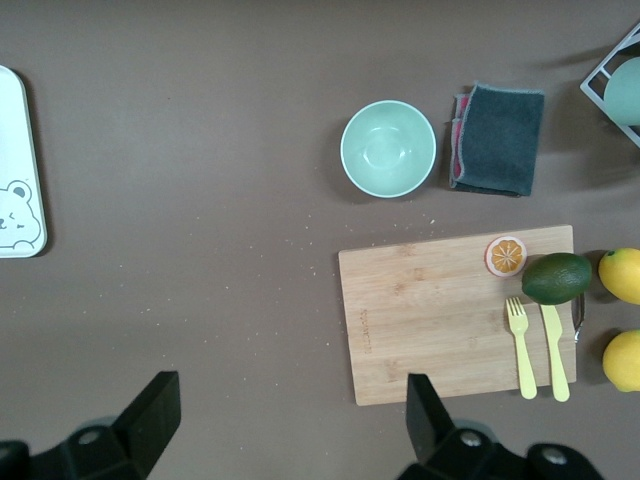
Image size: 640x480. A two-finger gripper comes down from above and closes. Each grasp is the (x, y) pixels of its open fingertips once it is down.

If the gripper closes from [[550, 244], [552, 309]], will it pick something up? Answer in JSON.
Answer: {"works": true}

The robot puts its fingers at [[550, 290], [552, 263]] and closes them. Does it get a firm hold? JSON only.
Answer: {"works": false, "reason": "too_narrow"}

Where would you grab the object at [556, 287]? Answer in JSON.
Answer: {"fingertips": [[532, 303], [577, 251]]}

